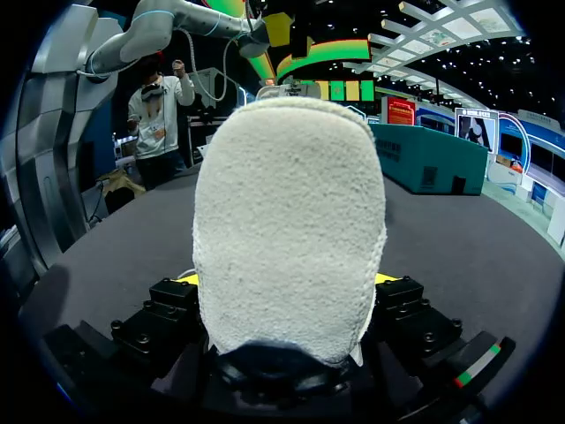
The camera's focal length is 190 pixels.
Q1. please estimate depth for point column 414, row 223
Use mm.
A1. about 222 millimeters

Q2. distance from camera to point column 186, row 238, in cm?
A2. about 20.1 centimeters

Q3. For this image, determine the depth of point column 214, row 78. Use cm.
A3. about 405.9 centimeters

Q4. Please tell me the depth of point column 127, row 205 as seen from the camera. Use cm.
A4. about 29.6 centimeters

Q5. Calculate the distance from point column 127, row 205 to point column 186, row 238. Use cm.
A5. about 24.5 centimeters

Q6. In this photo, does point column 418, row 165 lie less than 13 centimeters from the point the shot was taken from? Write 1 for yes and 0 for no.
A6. 0

